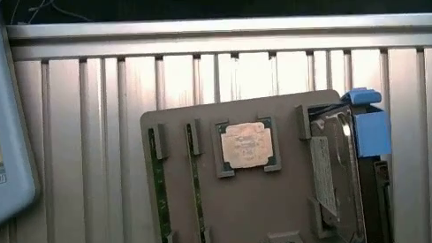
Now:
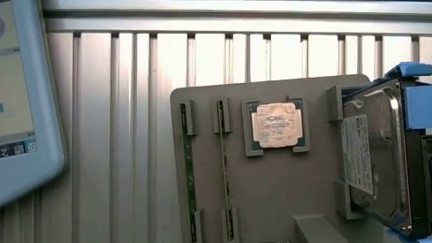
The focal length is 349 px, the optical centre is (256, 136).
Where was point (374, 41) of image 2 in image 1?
[342, 55]
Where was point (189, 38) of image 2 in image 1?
[157, 60]
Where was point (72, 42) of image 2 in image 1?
[41, 69]
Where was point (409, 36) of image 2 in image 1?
[377, 49]
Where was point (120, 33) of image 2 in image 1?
[88, 58]
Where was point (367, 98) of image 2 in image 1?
[327, 121]
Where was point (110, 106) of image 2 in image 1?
[81, 131]
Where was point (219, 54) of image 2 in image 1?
[188, 74]
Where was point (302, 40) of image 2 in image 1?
[271, 57]
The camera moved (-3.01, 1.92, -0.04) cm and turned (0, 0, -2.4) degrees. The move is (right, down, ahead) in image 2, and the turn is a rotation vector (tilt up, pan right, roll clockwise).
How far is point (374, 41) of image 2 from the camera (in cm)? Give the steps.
In image 1: (342, 55)
Lens distortion: small
Without the rotation = (342, 55) rotated by (0, 0, 2.4) degrees = (345, 59)
Parallax in x = 345 - 374 = -29 px
Pixels from centre = 345 - 256 = 89 px
Depth = (focal length · move right - pixels from centre · move ahead) / parallax = (349 · (-3.01) - 89 · (-0.04)) / (-29) = (-1050.49 - (-3.56)) / (-29) = -1046.93 / (-29) = 36.1 cm
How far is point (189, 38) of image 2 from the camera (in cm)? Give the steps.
In image 1: (157, 60)
Lens distortion: small
Without the rotation = (157, 60) rotated by (0, 0, 2.4) degrees = (160, 56)
Parallax in x = 160 - 189 = -29 px
Pixels from centre = 160 - 256 = -96 px
Depth = (focal length · move right - pixels from centre · move ahead) / parallax = (349 · (-3.01) - (-96) · (-0.04)) / (-29) = (-1050.49 - 3.84) / (-29) = -1054.33 / (-29) = 36.4 cm
